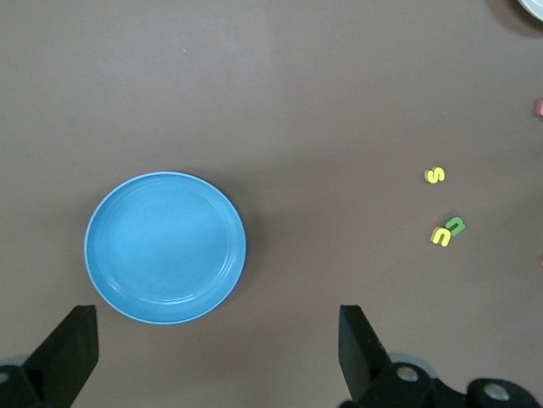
Prompt: Is the blue plate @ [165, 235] to your left, gripper-wise? Return a boolean.
Response: True

Prompt: How far in the gripper's pointing direction does the blue plate lie beyond the fingertips (cm)? A rough figure will do.
Response: 36

